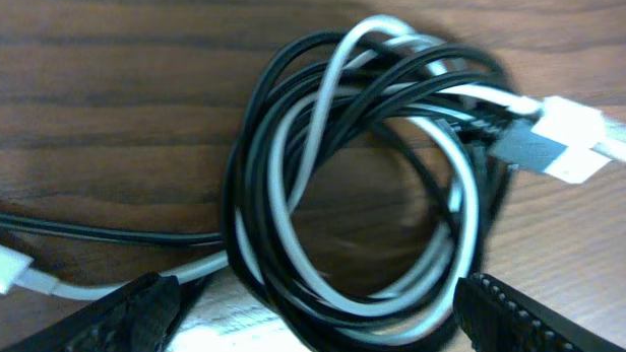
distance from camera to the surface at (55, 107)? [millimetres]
Its depth is about 90 millimeters.
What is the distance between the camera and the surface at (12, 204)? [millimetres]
Looks like 88 millimeters.
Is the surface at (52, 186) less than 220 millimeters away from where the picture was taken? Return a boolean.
True
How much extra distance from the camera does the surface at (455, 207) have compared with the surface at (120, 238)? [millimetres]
The surface at (455, 207) is 24 millimeters farther back.
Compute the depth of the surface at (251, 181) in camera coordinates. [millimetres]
Estimated at 87 millimeters.
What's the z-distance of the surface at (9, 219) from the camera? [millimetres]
Depth: 86 millimeters.
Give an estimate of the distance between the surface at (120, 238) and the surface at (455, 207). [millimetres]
Just about 108 millimeters.
